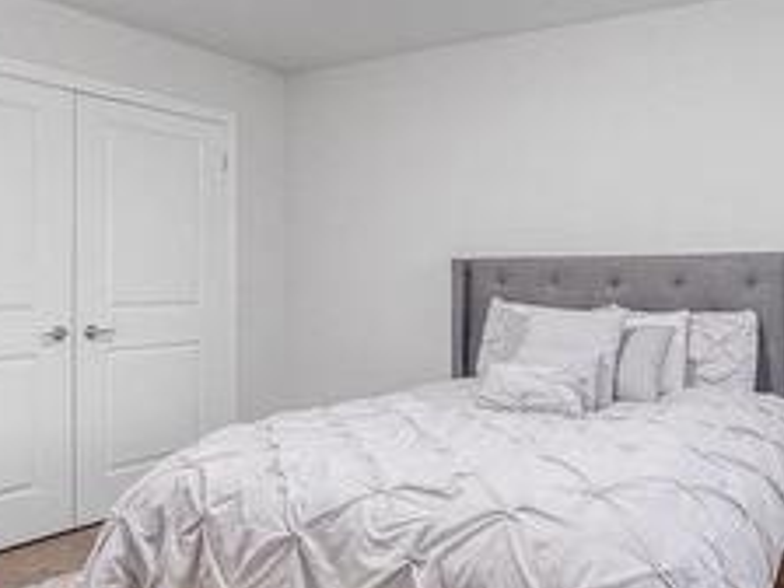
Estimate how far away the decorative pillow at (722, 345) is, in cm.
323.4
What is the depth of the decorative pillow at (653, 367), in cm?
312.9
